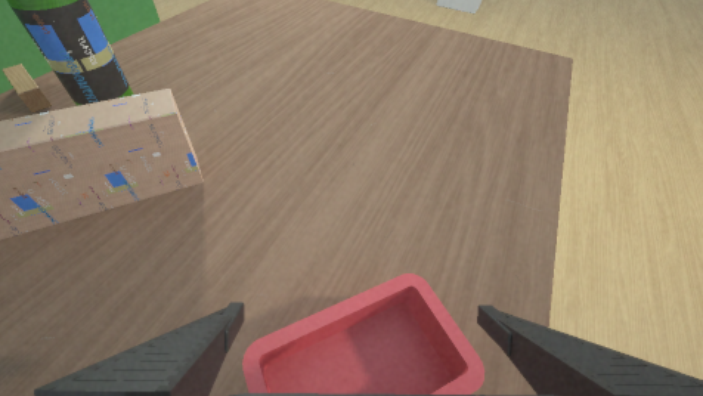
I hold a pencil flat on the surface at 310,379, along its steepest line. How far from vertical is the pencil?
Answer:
Around 90°
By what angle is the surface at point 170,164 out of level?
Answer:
Around 90°
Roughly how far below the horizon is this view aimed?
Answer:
Around 50°
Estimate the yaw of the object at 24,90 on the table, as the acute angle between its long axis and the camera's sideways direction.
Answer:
Around 43°
